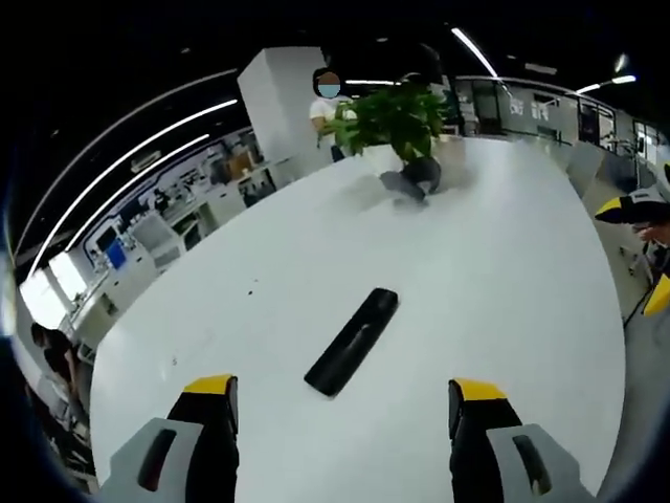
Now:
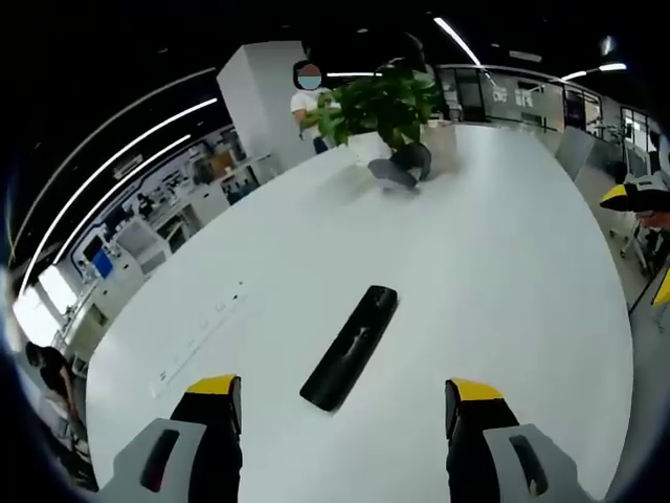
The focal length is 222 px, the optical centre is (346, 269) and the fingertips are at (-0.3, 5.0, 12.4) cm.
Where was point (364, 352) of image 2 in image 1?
[365, 345]
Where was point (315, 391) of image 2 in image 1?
[318, 377]
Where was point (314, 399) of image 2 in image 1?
[317, 384]
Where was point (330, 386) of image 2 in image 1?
[332, 373]
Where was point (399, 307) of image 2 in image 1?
[399, 308]
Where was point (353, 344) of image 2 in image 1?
[354, 338]
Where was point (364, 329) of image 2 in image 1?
[366, 325]
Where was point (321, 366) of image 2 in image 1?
[325, 356]
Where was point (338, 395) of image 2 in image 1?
[339, 381]
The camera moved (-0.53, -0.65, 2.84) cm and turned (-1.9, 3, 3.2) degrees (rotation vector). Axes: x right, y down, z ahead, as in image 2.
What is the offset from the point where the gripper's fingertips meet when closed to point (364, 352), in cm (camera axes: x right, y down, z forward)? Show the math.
Match in image 1: (365, 345)
Lens distortion: small
Corrected for the turn = (365, 345) rotated by (1.9, -3, -3.2) degrees = (357, 336)
Parallax in y = 336 - 352 = -16 px
Pixels from centre = 336 - 269 = 67 px
Depth = (focal length * move down - pixels from centre * move ahead) / parallax = (222 * (-0.65) - 67 * 2.84) / (-16) = (-144.3 - 190.28) / (-16) = -334.58 / (-16) = 20.9 cm
Right of the camera: about 1.9 cm
Down from the camera: about 8.3 cm
Offset = (right, down, depth) - fingertips = (1.9, 8.3, 20.9) - (-0.3, 5.0, 12.4) = (2.2, 3.3, 8.5) cm
Between the fingers? no
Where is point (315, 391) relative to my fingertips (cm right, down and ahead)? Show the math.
Match in image 1: (318, 377)
Lens distortion: too large to triangulate
Depth: about 18.7 cm
Right of the camera: about -2.9 cm
Down from the camera: about 11.6 cm
Offset = (right, down, depth) - fingertips = (-2.9, 11.6, 18.7) - (-0.3, 5.0, 12.4) = (-2.6, 6.6, 6.3) cm
Between the fingers? no
